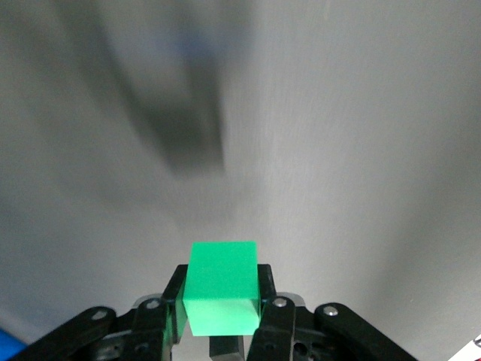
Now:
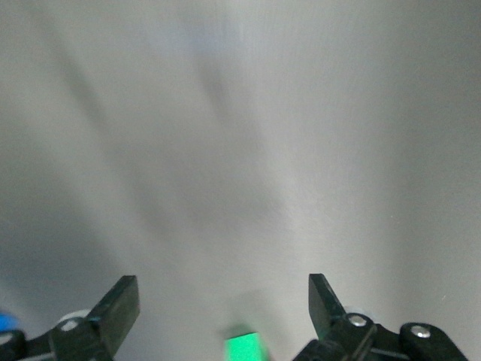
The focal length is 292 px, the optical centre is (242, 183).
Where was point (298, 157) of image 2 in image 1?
[336, 173]
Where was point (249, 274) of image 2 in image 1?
hidden
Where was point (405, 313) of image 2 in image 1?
[375, 311]
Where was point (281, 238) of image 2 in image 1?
[288, 244]
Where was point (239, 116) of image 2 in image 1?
[286, 119]
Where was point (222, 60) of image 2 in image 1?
[289, 45]
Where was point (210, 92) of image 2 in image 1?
[259, 83]
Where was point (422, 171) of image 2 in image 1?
[450, 203]
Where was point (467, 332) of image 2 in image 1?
[417, 325]
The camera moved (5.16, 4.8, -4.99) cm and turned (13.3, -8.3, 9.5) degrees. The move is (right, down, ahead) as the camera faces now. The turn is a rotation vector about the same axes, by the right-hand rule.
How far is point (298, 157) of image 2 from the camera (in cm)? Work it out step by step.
Match in image 1: (336, 173)
Lens distortion: small
With the camera's turn undone = (336, 173) rotated by (-13.3, 8.3, -9.5) degrees = (390, 222)
Shift in x = 390 - 298 = 92 px
Pixels from centre = 390 - 242 = 148 px
Depth = (focal length · move right - pixels from centre · move ahead) / shift = (292 · 5.16 - 148 · (-4.99)) / 92 = (1506.72 - (-738.52)) / 92 = 2245.24 / 92 = 24.4 cm
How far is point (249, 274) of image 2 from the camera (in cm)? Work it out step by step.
Match in image 1: hidden, so can't triangulate
Depth by eye ≈ 29.8 cm
